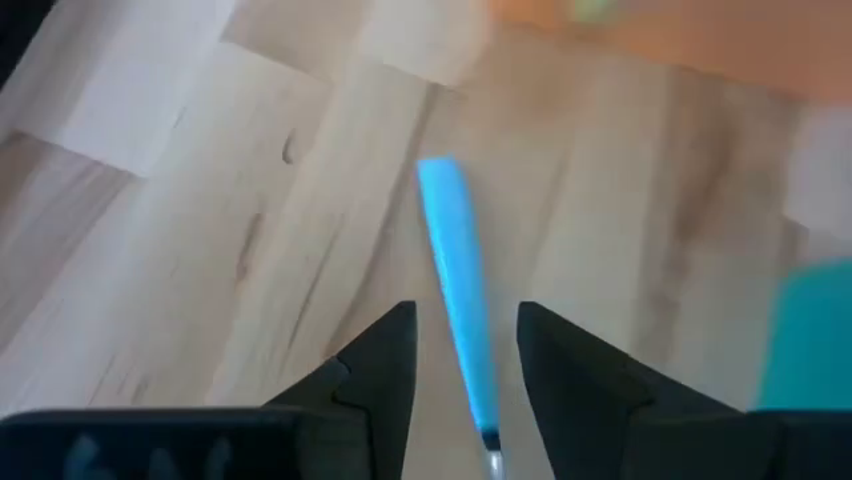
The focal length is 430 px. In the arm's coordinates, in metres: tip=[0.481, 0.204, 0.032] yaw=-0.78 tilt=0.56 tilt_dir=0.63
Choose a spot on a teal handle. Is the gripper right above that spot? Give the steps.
Teal handle: pixel (458, 332)
Going straight down, the gripper lands at: (453, 323)
Error right in the picture ≈ 0.001 m
Error up in the picture ≈ -0.003 m
Picture right, in the arm's axes = (cos(yaw), sin(yaw)) = (cos(-0.78), sin(-0.78)) = (0.711, -0.703)
Picture up, in the arm's axes = (-sin(yaw), cos(yaw)) = (0.703, 0.711)
Move = error right · picture right + error up · picture up = 0.001 · (0.711, -0.703) + (-0.003) · (0.703, 0.711) = (-0.001, -0.003) m
Target = tip + move = (0.481, 0.204) + (-0.001, -0.003) = (0.480, 0.201) m
Distance to move = √((-0.001)² + (-0.003)²) = 0.003 m
Lined up (within 0.02 m)? 0.003 < 0.02, so yes
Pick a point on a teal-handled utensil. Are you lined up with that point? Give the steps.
Teal-handled utensil: pixel (450, 267)
Going straight down, the gripper lands at: (453, 323)
Error right in the picture ≈ -0.001 m
Error up in the picture ≈ 0.018 m
Picture right, in the arm's axes = (cos(yaw), sin(yaw)) = (cos(-0.78), sin(-0.78)) = (0.711, -0.703)
Picture up, in the arm's axes = (-sin(yaw), cos(yaw)) = (0.703, 0.711)
Move = error right · picture right + error up · picture up = -0.001 · (0.711, -0.703) + 0.018 · (0.703, 0.711) = (0.012, 0.014) m
Target = tip + move = (0.481, 0.204) + (0.012, 0.014) = (0.493, 0.218) m
Distance to move = √(0.012² + 0.014²) = 0.018 m
Lined up (within 0.02 m)? 0.018 < 0.02, so yes
